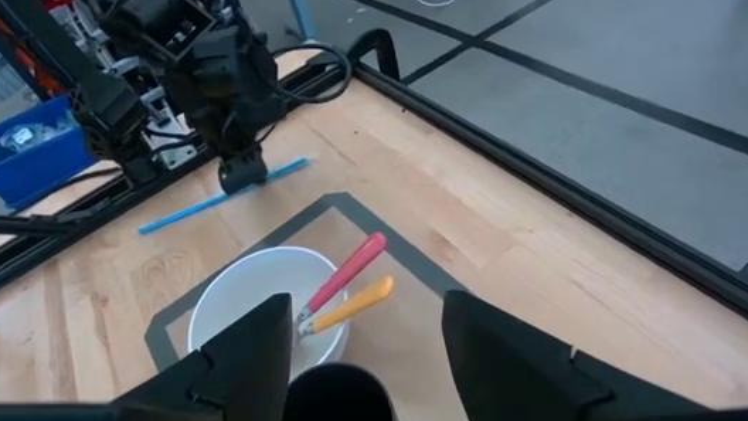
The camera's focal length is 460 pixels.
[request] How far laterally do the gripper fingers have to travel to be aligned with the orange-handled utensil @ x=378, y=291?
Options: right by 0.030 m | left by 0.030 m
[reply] right by 0.030 m
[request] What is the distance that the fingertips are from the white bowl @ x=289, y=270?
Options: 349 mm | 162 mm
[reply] 349 mm
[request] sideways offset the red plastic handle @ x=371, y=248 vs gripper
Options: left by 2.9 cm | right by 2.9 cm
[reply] right by 2.9 cm
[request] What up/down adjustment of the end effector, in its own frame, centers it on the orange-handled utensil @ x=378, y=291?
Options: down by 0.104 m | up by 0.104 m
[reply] down by 0.104 m
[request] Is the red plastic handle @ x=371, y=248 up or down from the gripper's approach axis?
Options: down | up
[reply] down
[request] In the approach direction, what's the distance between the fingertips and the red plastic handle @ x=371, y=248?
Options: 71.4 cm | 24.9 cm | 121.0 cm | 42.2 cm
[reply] 24.9 cm
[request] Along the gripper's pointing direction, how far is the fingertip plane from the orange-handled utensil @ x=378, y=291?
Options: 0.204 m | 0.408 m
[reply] 0.204 m
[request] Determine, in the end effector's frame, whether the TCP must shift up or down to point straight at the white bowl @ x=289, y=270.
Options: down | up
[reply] down
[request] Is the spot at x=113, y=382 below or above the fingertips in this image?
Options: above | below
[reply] below
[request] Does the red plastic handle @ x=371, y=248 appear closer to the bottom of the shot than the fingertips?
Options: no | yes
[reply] no
